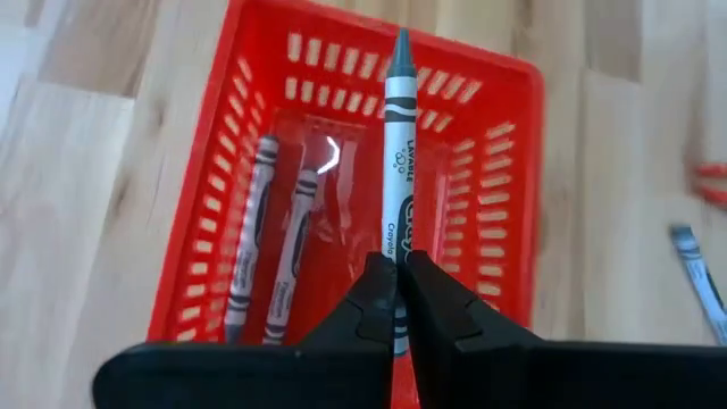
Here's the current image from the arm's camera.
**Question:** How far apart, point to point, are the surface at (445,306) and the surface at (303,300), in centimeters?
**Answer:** 10.2 cm

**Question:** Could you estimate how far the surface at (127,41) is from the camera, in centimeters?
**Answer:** 16.2 cm

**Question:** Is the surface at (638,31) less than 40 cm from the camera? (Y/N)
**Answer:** Y

